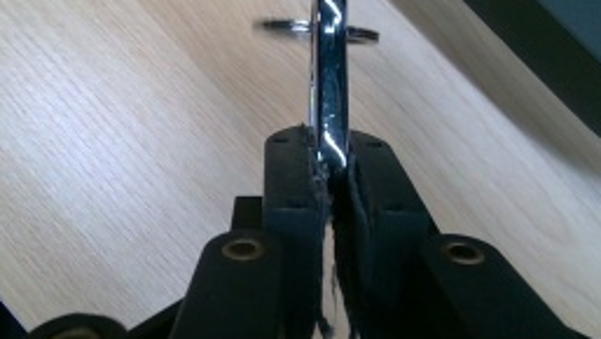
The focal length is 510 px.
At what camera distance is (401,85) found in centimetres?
15.0

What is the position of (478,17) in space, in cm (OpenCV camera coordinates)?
(5.2, -4.5, 15.0)

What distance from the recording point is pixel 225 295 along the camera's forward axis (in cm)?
6.4

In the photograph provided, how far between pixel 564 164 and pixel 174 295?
0.12 meters

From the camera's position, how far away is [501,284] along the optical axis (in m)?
0.07

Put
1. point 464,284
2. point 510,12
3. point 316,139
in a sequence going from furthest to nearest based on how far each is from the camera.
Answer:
point 510,12 > point 316,139 > point 464,284

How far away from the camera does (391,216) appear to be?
0.243 feet

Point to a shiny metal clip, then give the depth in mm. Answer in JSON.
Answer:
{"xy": [326, 71], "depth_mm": 84}

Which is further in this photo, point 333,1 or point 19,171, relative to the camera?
point 19,171

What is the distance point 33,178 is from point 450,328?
0.13m

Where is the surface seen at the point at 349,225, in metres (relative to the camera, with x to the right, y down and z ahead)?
(0.008, 0.009, 0.084)

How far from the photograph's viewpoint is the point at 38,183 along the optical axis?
0.15 m

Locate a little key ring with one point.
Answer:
[319,26]

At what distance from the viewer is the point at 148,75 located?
0.15 m

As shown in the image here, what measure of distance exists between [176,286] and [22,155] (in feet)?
0.20

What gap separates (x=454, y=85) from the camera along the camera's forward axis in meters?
0.15

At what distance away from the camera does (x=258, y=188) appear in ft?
0.49

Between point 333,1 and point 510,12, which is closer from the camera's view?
point 333,1

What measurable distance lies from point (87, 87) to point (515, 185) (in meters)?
0.13
